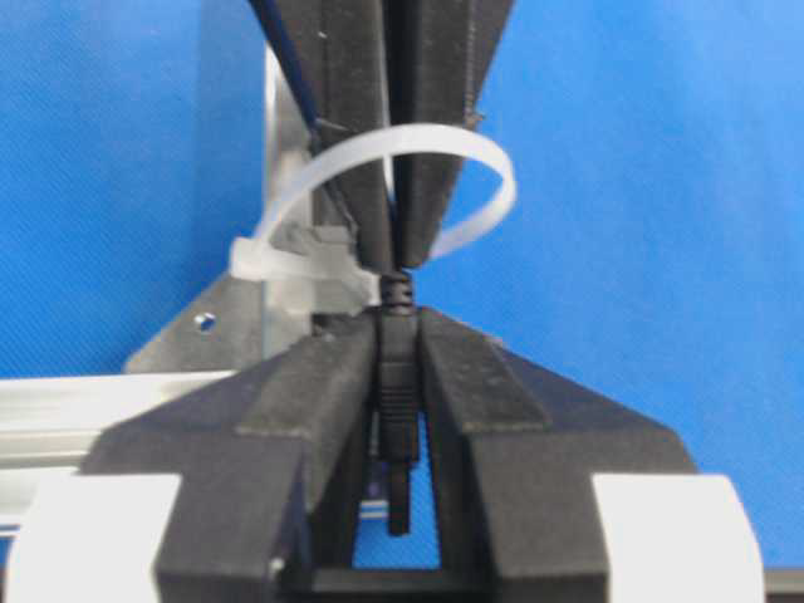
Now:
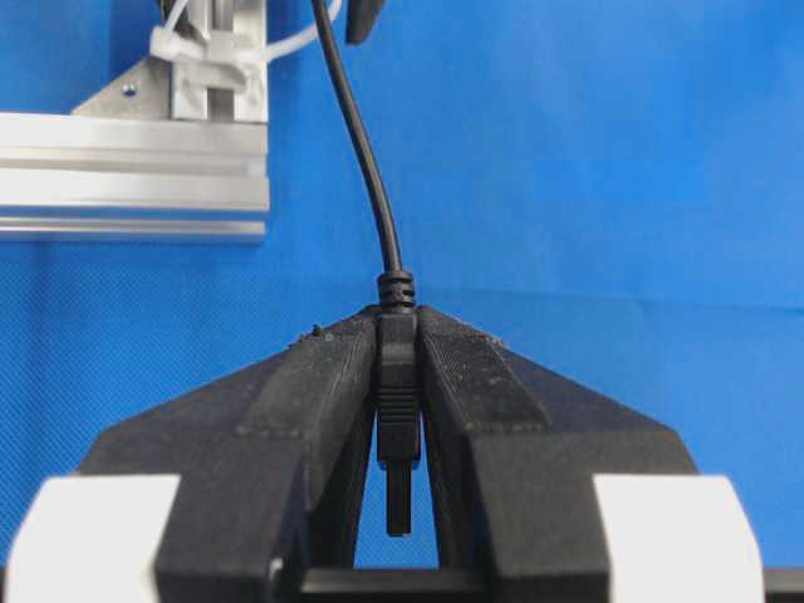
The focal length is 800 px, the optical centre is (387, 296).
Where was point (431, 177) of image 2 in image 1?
[638, 389]
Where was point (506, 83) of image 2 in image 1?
[735, 233]
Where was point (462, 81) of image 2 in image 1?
[671, 236]
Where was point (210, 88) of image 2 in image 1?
[316, 311]
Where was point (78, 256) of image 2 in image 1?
hidden
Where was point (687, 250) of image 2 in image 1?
out of view
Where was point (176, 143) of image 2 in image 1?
hidden
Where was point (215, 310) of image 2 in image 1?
out of view
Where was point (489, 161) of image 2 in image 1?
[721, 356]
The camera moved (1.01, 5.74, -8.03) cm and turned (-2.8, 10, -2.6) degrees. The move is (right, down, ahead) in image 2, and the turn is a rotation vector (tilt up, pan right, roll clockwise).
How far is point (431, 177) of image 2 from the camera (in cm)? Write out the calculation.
Same point in image 1: (638, 389)
Lens distortion: small
With the camera's turn undone = (638, 389) rotated by (2.8, -10, 2.6) degrees = (487, 354)
Disparity in y = 354 - 177 = 177 px
Pixels from centre = 354 - 296 = 58 px
Depth = (focal length · move down - pixels from centre · move ahead) / disparity = (800 · 5.74 - 58 · (-8.03)) / 177 = (4592 - (-465.74)) / 177 = 5057.74 / 177 = 28.6 cm
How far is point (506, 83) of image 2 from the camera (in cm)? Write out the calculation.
Same point in image 1: (735, 233)
Lens distortion: small
With the camera's turn undone = (735, 233) rotated by (2.8, -10, 2.6) degrees = (584, 210)
Disparity in y = 210 - 83 = 127 px
Pixels from centre = 210 - 296 = -86 px
Depth = (focal length · move down - pixels from centre · move ahead) / disparity = (800 · 5.74 - (-86) · (-8.03)) / 127 = (4592 - 690.58) / 127 = 3901.42 / 127 = 30.7 cm
